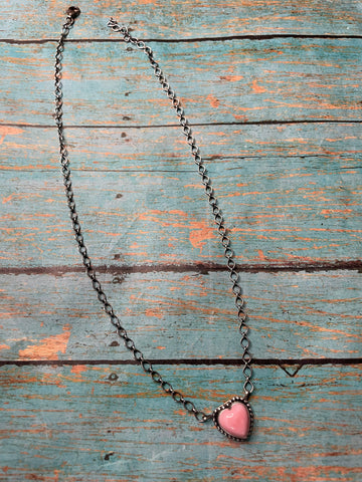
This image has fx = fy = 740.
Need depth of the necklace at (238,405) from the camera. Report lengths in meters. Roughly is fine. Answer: 0.35 meters
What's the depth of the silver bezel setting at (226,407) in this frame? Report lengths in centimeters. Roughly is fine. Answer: 35 centimeters
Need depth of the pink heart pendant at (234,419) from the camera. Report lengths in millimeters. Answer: 348 millimeters
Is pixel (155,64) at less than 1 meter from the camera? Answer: yes
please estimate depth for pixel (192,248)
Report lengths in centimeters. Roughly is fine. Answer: 39 centimeters
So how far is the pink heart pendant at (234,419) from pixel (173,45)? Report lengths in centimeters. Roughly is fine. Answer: 23 centimeters
